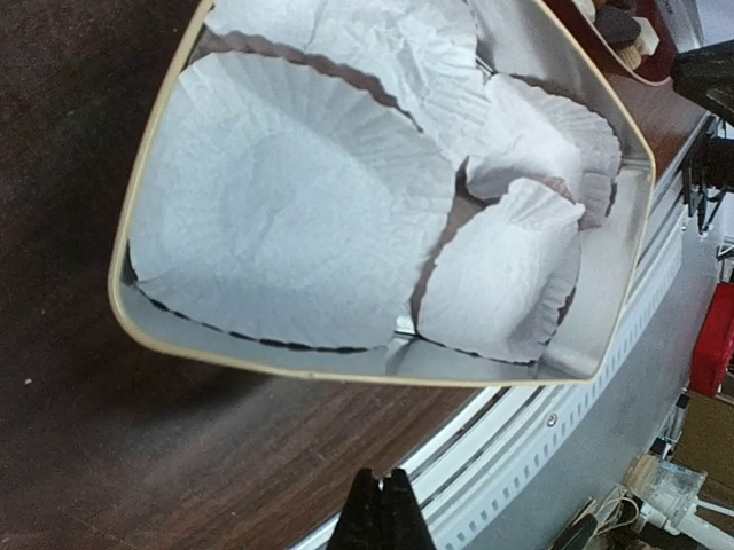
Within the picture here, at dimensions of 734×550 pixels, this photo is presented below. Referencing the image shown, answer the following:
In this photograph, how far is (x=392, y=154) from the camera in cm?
11.3

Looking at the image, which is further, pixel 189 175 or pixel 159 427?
pixel 159 427

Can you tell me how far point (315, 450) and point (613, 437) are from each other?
0.359 metres

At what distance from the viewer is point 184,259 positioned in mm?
94

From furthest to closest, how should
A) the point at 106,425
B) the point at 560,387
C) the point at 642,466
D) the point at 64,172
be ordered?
the point at 642,466, the point at 560,387, the point at 106,425, the point at 64,172

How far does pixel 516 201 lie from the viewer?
14.6cm

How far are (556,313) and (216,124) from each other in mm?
167

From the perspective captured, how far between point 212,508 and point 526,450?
0.200 metres

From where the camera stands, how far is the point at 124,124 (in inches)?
3.31

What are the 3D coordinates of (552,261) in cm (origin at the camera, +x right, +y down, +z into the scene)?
(8.3, -1.2, 17.1)

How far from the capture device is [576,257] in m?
0.175

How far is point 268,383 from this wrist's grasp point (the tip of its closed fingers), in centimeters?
5.5

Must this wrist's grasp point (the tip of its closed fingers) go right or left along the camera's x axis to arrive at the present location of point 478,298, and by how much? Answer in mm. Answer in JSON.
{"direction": "right", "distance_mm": 40}

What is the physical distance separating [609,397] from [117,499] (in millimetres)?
365

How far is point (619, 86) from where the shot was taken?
207mm

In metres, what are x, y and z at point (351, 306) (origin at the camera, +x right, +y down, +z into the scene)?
(-0.008, 0.006, 0.124)

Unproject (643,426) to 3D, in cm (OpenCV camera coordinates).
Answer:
(37.7, 19.8, 43.1)

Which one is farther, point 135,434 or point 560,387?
point 560,387

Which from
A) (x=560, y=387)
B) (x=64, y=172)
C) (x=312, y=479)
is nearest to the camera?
(x=64, y=172)

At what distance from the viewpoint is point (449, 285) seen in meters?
0.144

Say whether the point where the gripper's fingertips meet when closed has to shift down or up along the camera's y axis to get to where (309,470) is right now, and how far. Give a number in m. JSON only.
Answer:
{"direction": "down", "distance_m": 0.023}

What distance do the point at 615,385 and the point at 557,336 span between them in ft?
0.625

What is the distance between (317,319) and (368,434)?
0.070 meters

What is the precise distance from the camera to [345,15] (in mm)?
93

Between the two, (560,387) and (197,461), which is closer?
(197,461)

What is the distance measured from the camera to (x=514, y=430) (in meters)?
0.219

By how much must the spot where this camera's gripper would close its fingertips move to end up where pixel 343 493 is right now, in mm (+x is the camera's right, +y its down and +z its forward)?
(-16, 41, 66)
